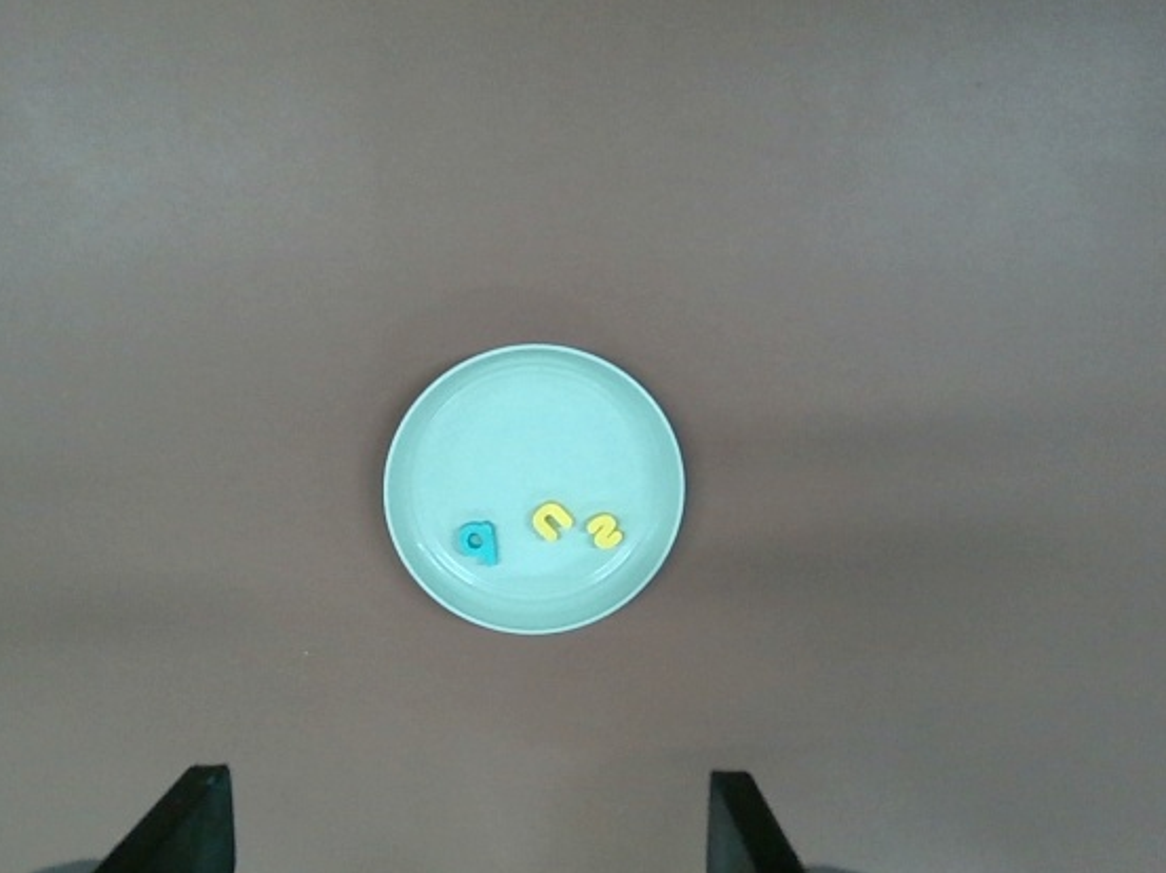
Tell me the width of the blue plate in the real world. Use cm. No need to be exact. Approximately 20 cm
